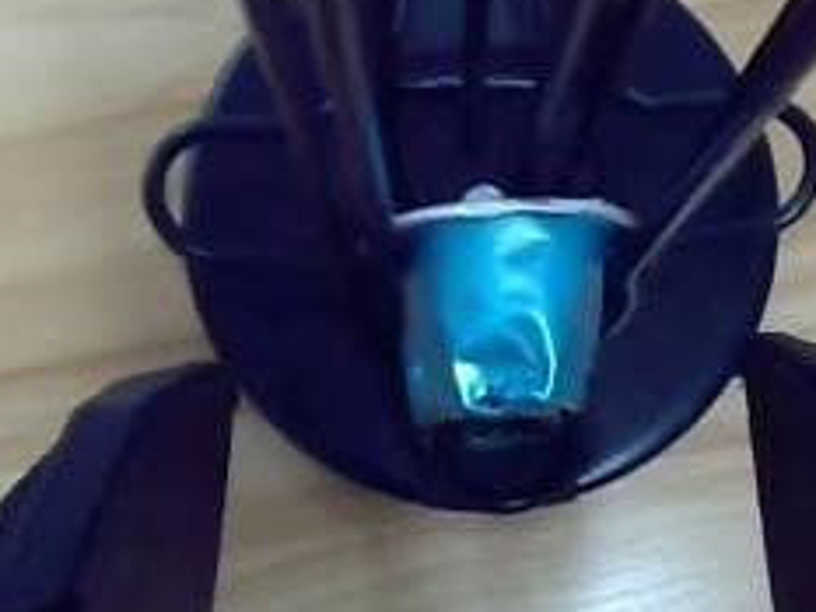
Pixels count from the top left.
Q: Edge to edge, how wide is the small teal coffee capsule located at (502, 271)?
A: 3.1 cm.
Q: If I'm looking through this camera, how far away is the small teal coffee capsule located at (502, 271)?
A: 15.5 cm.
